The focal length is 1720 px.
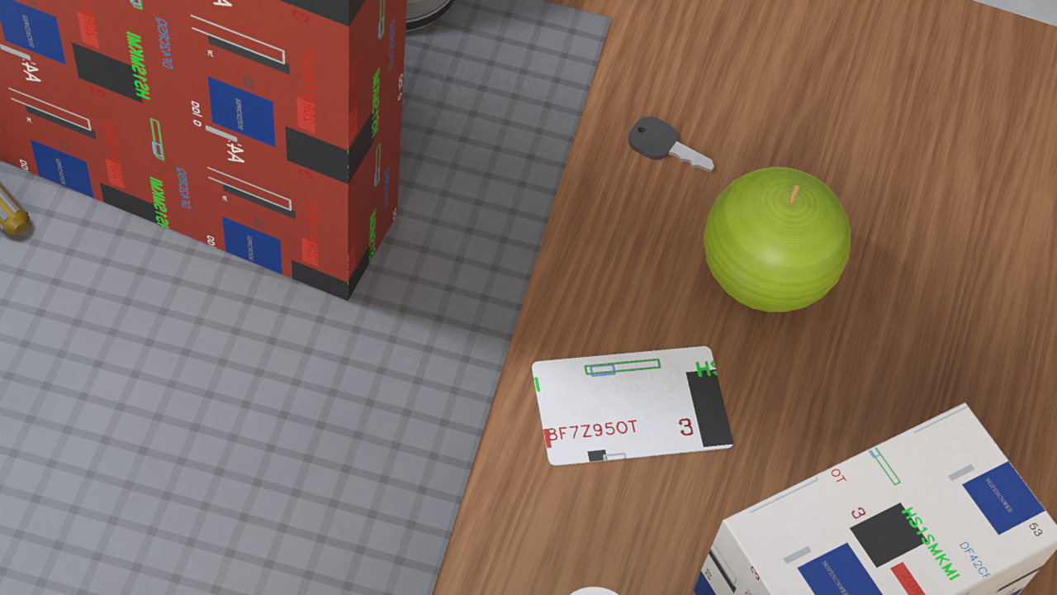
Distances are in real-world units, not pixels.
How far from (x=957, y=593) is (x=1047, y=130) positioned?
0.322 meters

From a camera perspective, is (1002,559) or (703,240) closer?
(1002,559)

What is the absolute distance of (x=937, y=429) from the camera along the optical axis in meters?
0.718

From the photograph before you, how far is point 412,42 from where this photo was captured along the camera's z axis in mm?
897

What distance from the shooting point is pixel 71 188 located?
2.714ft

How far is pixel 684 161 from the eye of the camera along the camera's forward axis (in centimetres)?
87.2

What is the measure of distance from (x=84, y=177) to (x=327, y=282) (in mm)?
127

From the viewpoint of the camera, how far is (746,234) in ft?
2.573

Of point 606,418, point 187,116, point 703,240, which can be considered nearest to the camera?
point 187,116

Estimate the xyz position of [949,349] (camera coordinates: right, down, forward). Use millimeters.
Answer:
(202, 25, 826)

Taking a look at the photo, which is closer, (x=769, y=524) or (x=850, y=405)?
(x=769, y=524)

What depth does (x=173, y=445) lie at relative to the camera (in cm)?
76.1

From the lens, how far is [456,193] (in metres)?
0.848

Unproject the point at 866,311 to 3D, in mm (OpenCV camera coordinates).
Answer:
(164, 7, 834)

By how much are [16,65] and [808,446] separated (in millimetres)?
394

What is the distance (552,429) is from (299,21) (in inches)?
9.07

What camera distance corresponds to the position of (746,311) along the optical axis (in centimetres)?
82.7

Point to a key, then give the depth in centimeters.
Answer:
[663,143], 87.4 centimeters
